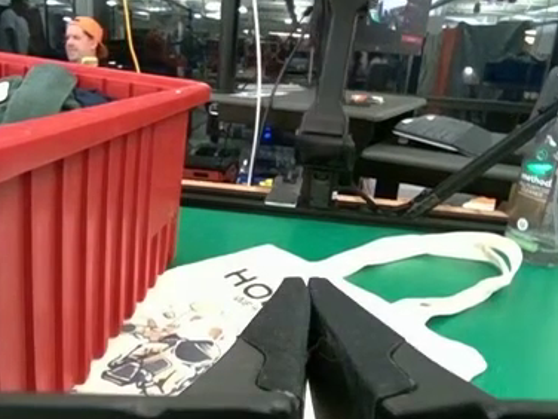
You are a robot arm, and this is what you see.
please estimate depth for the surface at column 161, row 248
Measure in cm. Round it. Say it as you would aloud.
=> Fifty centimetres.
How far into the scene is the surface at column 221, row 101, counting from the camera in cm? Round it. Say it as you would aloud.
=> One hundred twenty-four centimetres.
is the camera less than 50 centimetres away from the surface at column 89, row 382
Return a boolean.
=> True
Hey, which is nearer the camera, the surface at column 83, row 100 or the surface at column 281, row 220?
=> The surface at column 83, row 100.
What is the depth value of the surface at column 457, row 382 in cm? Round it. Say it as you would aloud.
=> Six centimetres.
Depth to the surface at column 291, row 216, please. Measure in cm. Round it. Say it as you would aloud.
=> Seventy-eight centimetres.
Q: distance between the surface at column 161, row 248 and the surface at column 281, row 220 in cm? Round it. Say it as you would aloud.
=> Twenty-nine centimetres.
